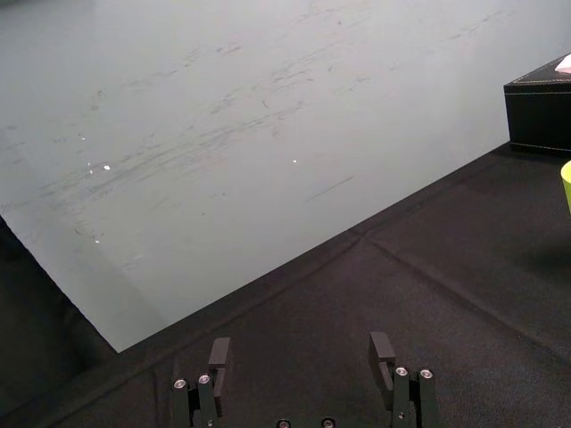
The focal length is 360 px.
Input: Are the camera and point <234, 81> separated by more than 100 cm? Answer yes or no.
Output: No.
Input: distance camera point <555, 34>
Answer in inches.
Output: 32.4 in.
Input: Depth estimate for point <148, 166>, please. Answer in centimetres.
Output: 62.5 cm.
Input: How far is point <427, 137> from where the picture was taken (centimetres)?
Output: 79.6 cm.
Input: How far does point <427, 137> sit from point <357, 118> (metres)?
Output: 0.190 m.
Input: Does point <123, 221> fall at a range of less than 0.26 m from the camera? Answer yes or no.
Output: No.
